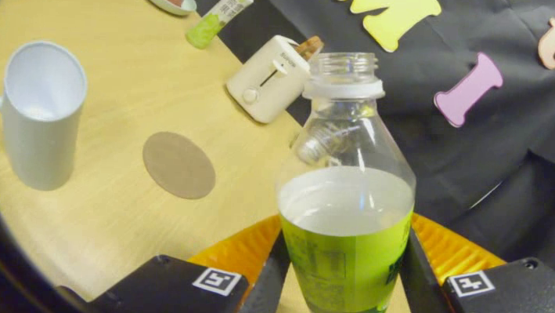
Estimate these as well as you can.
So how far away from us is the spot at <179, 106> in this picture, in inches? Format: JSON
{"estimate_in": 15.5}

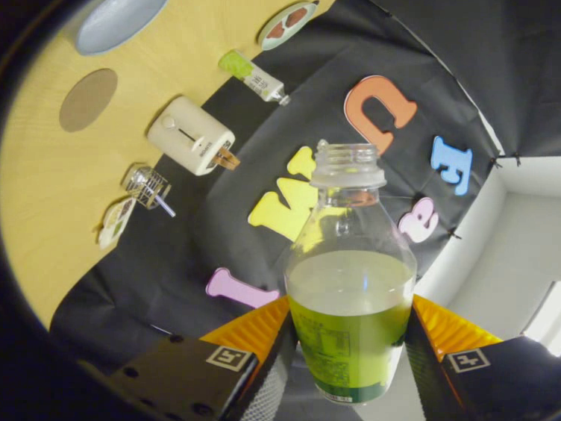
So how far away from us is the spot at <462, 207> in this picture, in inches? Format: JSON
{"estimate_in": 42.7}

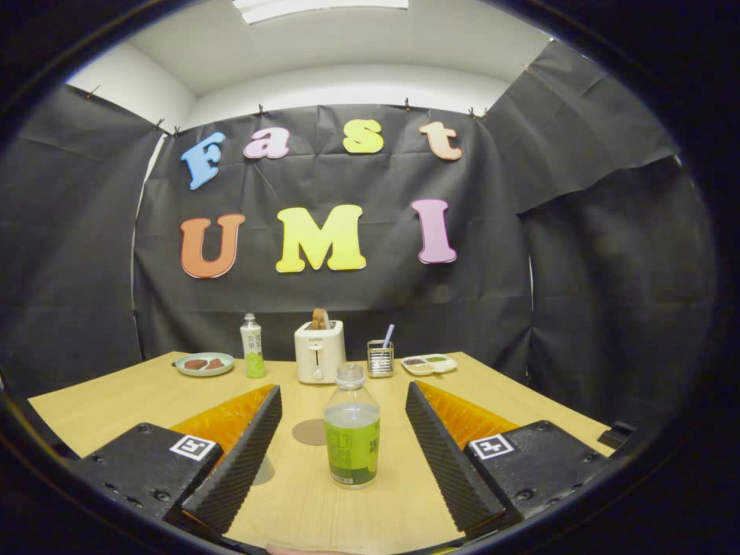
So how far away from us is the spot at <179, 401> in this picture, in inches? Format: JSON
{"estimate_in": 14.0}

